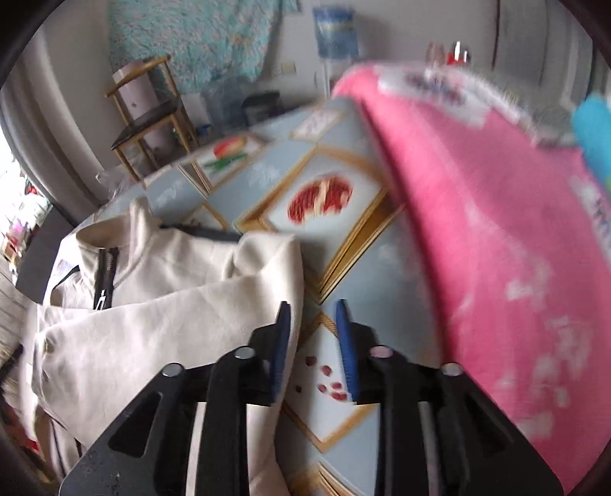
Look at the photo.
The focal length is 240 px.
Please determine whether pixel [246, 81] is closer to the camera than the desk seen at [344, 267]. No.
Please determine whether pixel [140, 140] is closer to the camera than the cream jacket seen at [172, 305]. No.
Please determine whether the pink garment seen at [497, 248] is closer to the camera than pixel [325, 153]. Yes.
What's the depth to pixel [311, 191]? Around 23.3 cm.
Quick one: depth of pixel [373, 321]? Around 14.7 cm.
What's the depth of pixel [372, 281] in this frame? Around 16.3 cm.
